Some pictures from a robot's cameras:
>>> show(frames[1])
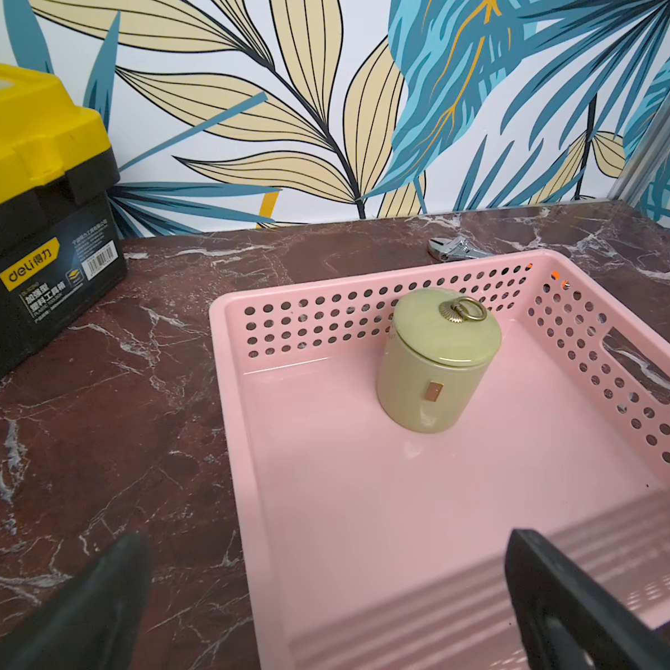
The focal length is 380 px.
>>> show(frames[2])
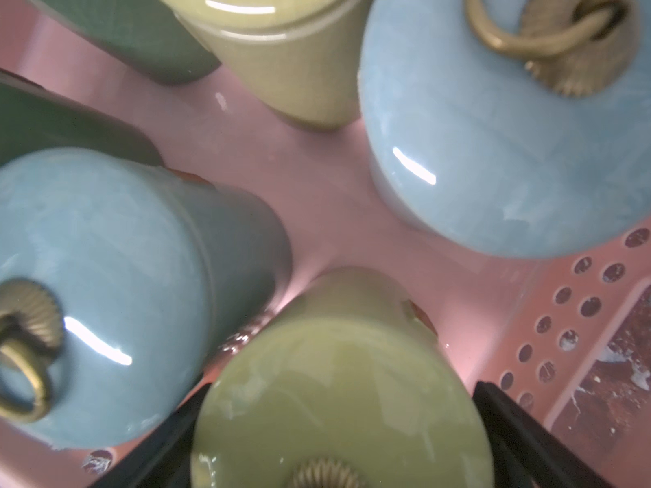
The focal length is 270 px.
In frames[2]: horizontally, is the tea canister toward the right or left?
left
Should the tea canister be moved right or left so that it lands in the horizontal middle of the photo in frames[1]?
left
